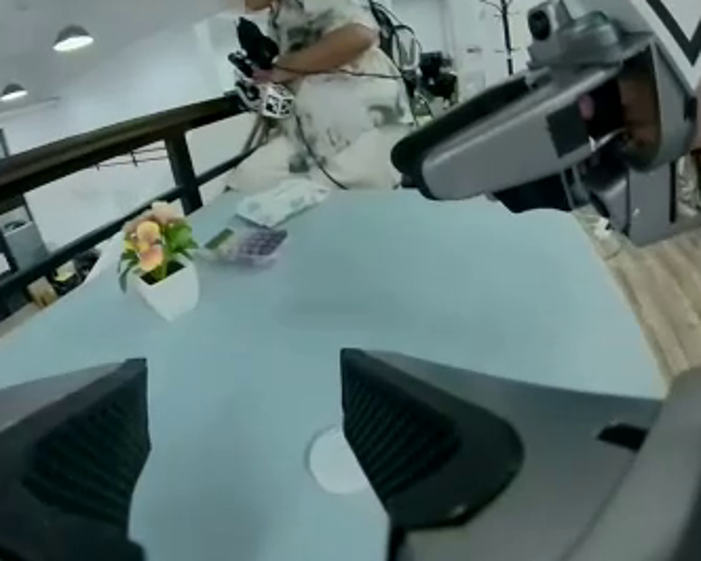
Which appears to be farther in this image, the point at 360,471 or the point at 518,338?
the point at 518,338

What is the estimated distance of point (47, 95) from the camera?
338.7 cm

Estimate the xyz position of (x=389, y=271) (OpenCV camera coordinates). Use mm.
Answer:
(53, -12, 457)

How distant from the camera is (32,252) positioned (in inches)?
166.95

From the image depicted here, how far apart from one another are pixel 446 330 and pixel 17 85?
6579 mm

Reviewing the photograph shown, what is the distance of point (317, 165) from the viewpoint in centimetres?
94.2

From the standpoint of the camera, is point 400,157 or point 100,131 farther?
point 100,131

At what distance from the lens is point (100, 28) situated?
2.572 metres

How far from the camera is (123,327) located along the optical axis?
363 mm

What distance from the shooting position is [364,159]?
2.938ft

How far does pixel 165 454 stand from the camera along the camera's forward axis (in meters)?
0.238

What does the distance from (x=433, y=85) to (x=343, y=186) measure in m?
4.310

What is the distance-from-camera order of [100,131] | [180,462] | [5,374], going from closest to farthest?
[180,462]
[5,374]
[100,131]

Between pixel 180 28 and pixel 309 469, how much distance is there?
4.703m

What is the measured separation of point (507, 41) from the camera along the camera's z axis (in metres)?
2.333

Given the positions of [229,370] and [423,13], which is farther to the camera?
[423,13]

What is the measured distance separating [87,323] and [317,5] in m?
0.948

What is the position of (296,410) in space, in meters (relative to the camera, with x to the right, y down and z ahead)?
(-0.042, 0.116, 0.286)

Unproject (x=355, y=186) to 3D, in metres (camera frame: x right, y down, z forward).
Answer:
(0.024, -0.277, 0.952)

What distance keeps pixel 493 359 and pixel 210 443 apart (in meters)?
0.265

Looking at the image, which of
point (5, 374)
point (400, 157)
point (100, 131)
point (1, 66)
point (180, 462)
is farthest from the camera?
point (1, 66)

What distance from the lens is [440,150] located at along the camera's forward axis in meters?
0.140

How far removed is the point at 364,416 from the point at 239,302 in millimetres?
352
